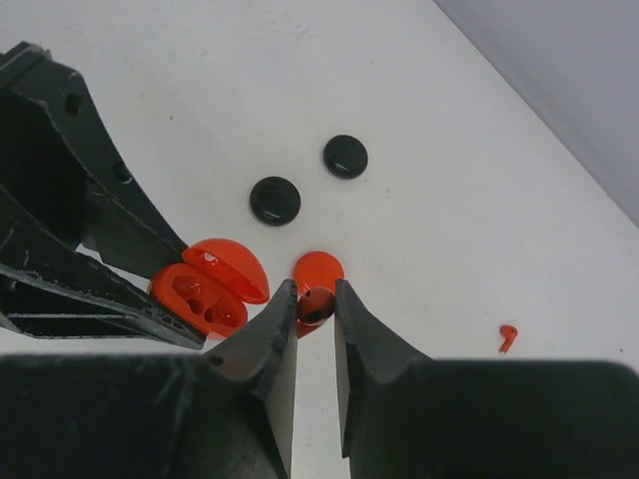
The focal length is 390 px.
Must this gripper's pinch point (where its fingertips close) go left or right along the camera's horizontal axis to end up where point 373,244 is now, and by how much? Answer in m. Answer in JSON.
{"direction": "right", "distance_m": 0.056}

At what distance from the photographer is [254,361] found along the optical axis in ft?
0.243

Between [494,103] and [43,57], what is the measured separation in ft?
1.771

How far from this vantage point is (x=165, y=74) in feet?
1.282

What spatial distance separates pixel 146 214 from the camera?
6.59 inches

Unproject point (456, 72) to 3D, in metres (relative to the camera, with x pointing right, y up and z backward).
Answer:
(0.186, 0.233, -0.528)

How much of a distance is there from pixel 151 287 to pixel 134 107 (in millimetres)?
270

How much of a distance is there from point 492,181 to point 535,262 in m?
0.113

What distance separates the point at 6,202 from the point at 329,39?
1.452 ft

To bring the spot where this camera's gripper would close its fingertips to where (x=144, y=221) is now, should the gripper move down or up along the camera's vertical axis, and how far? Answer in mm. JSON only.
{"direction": "up", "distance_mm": 27}

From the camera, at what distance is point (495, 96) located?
1.765ft

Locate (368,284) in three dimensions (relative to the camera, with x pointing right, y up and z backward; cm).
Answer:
(4.8, -4.3, -39.0)

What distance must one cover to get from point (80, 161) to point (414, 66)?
18.42 inches

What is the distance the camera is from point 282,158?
0.403 meters

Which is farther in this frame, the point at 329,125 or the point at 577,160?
the point at 577,160

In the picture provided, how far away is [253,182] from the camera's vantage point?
38.4 cm

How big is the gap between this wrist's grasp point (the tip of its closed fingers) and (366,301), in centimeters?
24.2

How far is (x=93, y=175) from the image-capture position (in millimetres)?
146

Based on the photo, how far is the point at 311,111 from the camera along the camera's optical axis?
1.420 feet

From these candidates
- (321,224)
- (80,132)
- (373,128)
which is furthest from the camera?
(373,128)

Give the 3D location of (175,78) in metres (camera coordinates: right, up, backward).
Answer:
(-0.148, 0.167, -0.393)

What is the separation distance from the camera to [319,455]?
32.6cm

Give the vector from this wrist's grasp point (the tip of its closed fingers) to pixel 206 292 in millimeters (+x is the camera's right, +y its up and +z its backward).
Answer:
(-51, -6, -28)

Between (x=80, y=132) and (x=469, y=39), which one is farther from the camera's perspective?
(x=469, y=39)

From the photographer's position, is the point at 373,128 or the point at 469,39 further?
the point at 469,39

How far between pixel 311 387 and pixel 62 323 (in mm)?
219

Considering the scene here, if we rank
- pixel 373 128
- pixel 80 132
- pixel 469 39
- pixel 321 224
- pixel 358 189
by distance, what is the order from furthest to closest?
pixel 469 39 → pixel 373 128 → pixel 358 189 → pixel 321 224 → pixel 80 132
